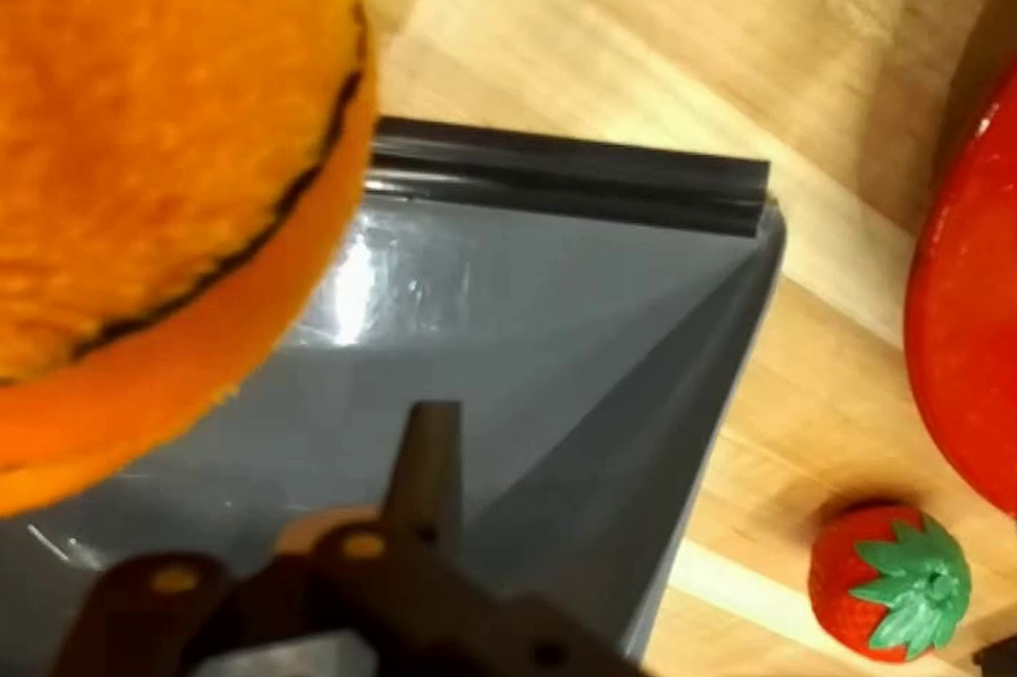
Is the toy strawberry more than 0.02 meters in width? True or false?
=> True.
Distance of the grey dustpan from the lens?
=> Approx. 0.243 meters.
Estimate the distance that separates the grey dustpan located at column 559, row 315 and the toy strawberry located at column 890, row 591.
=> Approx. 0.122 meters.
